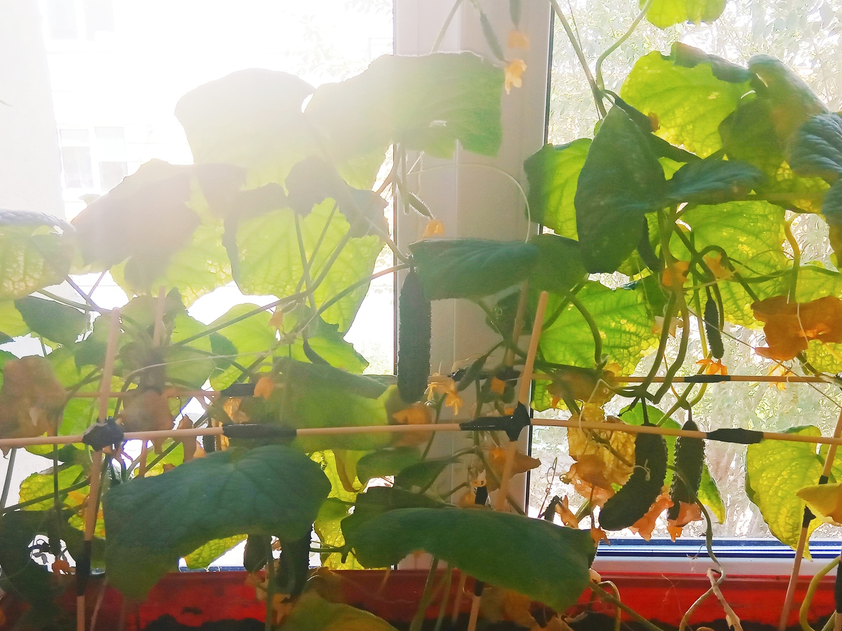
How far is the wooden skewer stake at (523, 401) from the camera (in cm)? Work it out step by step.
Opposite edges: (543, 290), (500, 511)
True size ≈ 18.1 cm
Apparent size = √((543 - 500)² + (511 - 290)²) = 225 px
Focal length ≈ 700 px
Distance = focal length · true size / apparent size = 700 · 18.1 / 225 = 56.3 cm
